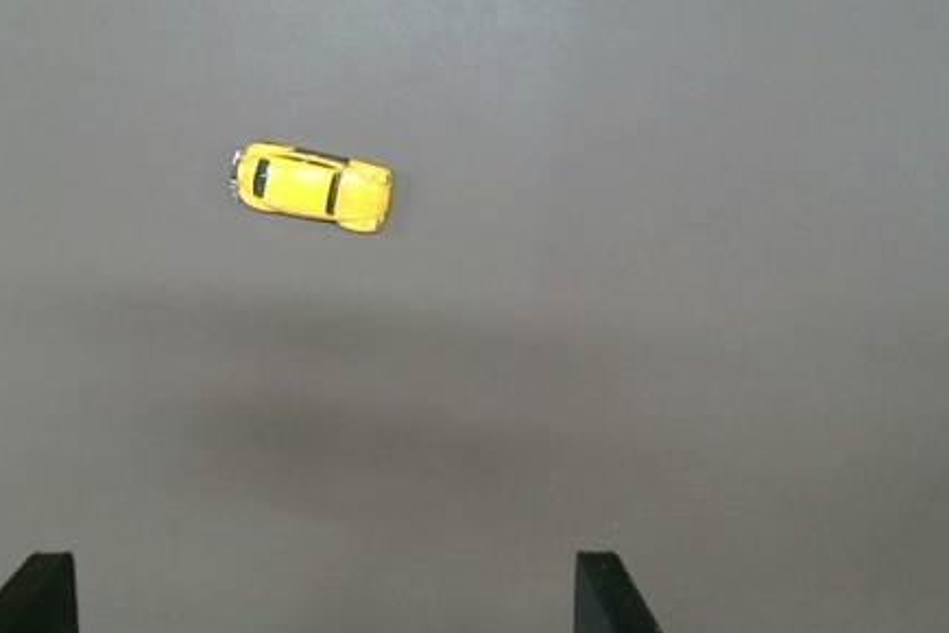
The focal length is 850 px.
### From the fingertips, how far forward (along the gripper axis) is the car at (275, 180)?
40.6 centimetres

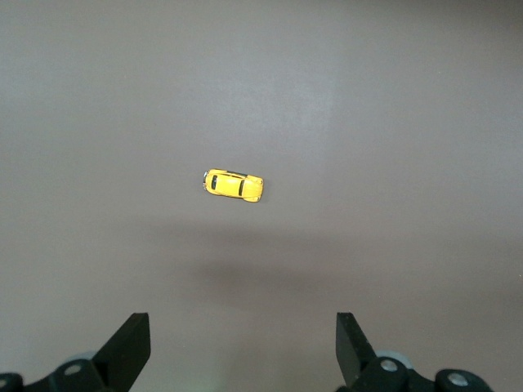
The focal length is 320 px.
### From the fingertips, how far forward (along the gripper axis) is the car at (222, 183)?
40.6 centimetres

